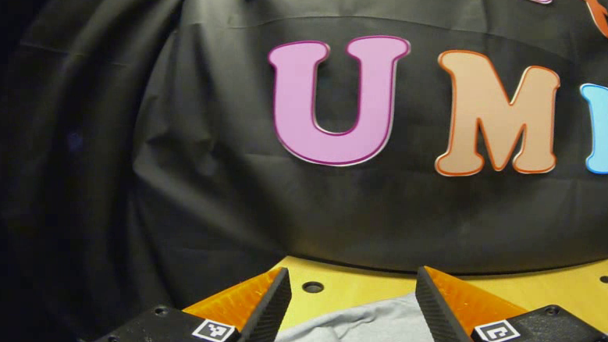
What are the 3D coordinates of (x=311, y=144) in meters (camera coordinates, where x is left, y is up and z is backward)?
(-0.015, 0.068, -0.552)

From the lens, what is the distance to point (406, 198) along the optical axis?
0.509 m

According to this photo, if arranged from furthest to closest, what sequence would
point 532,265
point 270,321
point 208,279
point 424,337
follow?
point 208,279 > point 532,265 > point 424,337 > point 270,321

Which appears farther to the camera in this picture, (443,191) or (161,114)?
(161,114)

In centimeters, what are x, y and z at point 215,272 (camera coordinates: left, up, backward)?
(28.7, -34.8, -67.6)

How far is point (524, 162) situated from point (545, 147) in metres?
0.072

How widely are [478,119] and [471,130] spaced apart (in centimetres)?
3.2

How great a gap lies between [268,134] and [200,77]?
10.88 inches

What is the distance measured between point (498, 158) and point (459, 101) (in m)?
0.170

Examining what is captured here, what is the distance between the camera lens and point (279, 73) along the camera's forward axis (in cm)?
55.3

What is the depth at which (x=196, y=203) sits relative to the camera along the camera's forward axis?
0.651 meters

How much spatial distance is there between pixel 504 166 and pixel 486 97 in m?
0.183

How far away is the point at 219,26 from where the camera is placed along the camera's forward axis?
58.2 centimetres

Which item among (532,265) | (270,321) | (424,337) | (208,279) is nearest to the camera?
(270,321)

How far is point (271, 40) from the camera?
55.5cm

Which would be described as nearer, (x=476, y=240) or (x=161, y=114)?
(x=476, y=240)

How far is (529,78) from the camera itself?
0.357 metres

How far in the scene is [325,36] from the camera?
0.505 m

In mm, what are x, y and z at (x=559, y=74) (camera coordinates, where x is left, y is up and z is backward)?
(-604, 271, -316)

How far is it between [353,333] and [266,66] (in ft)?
2.244

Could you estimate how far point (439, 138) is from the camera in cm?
45.7

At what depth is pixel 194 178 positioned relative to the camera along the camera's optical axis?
0.644 metres

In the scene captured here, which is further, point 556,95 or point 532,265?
point 532,265
